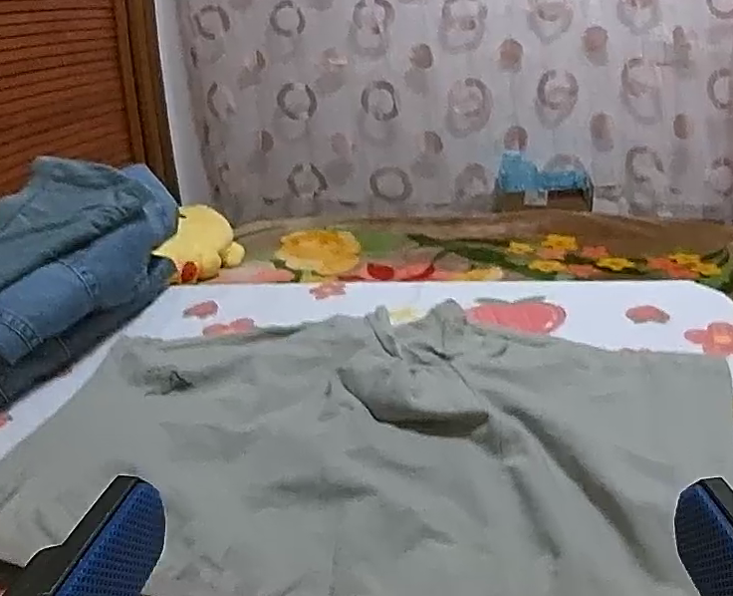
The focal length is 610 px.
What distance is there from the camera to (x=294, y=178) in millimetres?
2314

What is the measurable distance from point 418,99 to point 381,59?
190 mm

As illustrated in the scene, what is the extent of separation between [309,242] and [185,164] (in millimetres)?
1201

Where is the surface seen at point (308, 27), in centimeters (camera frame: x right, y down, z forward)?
(-21.8, -95.3, 211.9)

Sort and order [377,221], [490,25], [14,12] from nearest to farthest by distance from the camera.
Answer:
[14,12]
[377,221]
[490,25]

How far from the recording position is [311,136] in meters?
2.245

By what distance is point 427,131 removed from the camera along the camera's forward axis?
2127 mm

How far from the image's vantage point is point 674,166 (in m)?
1.914

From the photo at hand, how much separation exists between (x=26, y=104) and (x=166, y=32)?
4.298 feet

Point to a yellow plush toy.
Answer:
(205, 236)

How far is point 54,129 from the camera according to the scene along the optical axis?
1.220 m

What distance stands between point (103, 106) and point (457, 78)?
3.836ft

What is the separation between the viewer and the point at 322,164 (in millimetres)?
2268

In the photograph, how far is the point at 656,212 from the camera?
197.5cm

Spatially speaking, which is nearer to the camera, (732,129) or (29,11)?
(29,11)

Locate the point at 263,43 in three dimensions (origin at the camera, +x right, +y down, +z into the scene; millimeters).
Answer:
(-385, -922, 2182)

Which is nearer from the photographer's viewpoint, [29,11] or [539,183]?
[29,11]

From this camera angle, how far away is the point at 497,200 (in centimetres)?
208.2
